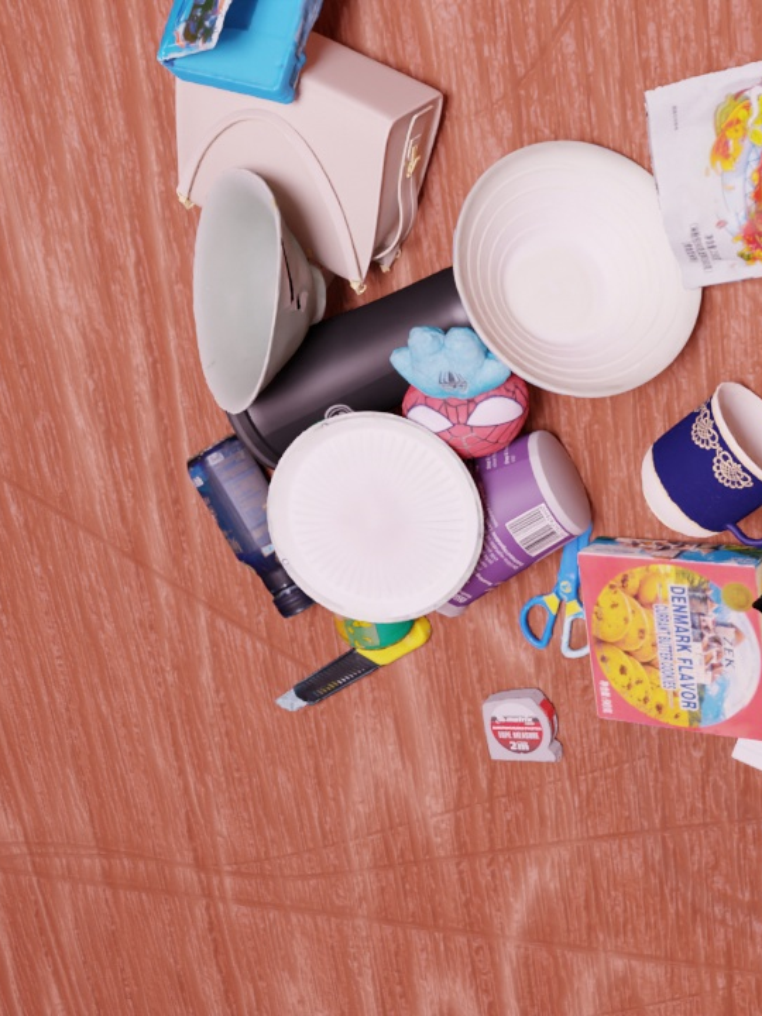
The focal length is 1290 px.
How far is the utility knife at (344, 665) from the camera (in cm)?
113.4
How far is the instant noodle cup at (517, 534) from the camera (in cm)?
97.9
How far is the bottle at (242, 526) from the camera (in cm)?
109.4
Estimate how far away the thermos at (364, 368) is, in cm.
97.6
